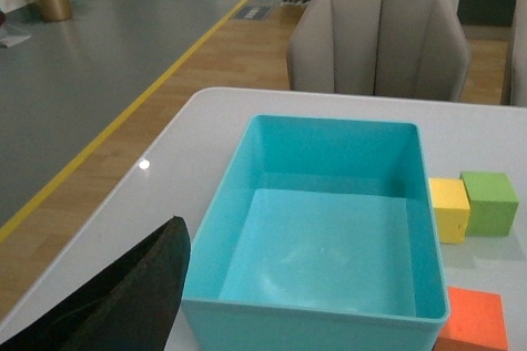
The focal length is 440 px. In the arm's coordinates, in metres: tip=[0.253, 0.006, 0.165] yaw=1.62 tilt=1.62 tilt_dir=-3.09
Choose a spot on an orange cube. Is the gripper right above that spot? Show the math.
Orange cube: at (470, 349)
Where the gripper would land: below the image
Offset right in the image ≈ 0.132 m
Offset up in the image ≈ 0.183 m
Image right, in the arm's axes = (cos(yaw), sin(yaw)) = (cos(1.62), sin(1.62)) = (-0.049, 0.999)
Image up, in the arm's axes = (-sin(yaw), cos(yaw)) = (-0.999, -0.049)
Move = offset right × image right + offset up × image up = 0.132 × (-0.049, 0.999) + 0.183 × (-0.999, -0.049) = (-0.189, 0.123) m
Target = tip + move = (0.253, 0.006) + (-0.189, 0.123) = (0.064, 0.129) m
Distance to move = √((-0.189)² + 0.123²) = 0.225 m
Lined up (within 0.02 m)? 0.225 ≥ 0.02, so no
